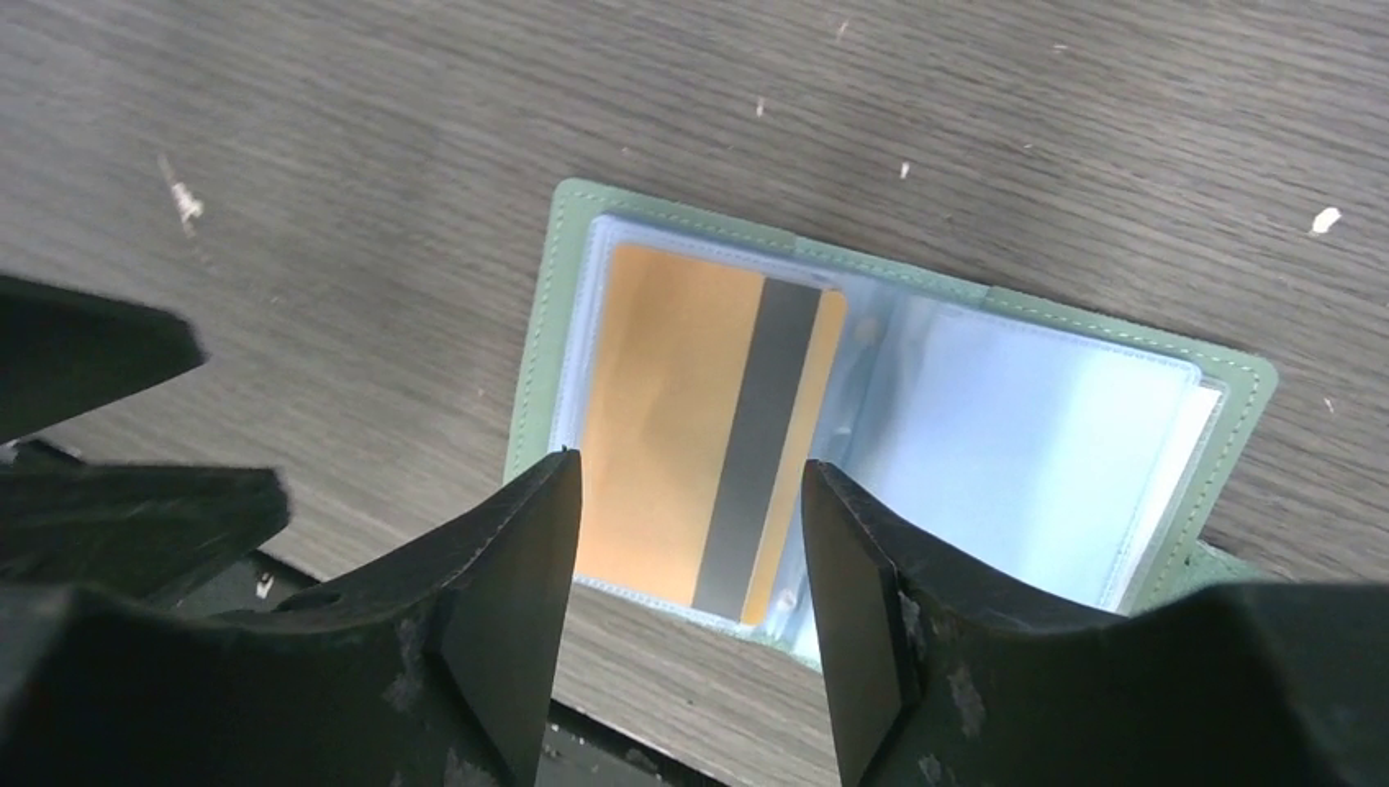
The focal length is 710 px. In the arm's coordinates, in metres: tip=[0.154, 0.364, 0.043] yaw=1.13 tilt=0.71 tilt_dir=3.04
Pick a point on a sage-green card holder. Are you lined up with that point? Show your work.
Sage-green card holder: at (744, 348)
Where the gripper would land if it went straight down: (710, 447)
Gap right in the image ≈ 0.008 m
Gap up in the image ≈ 0.024 m
Image right, in the arm's axes = (cos(yaw), sin(yaw)) = (cos(1.13), sin(1.13)) = (0.427, 0.904)
Image up, in the arm's axes = (-sin(yaw), cos(yaw)) = (-0.904, 0.427)
Move = gap right × image right + gap up × image up = 0.008 × (0.427, 0.904) + 0.024 × (-0.904, 0.427) = (-0.018, 0.017) m
Target = tip + move = (0.154, 0.364) + (-0.018, 0.017) = (0.136, 0.381) m
Distance to move = √((-0.018)² + 0.017²) = 0.025 m
Lined up (within 0.02 m)? 0.025 ≥ 0.02, so no
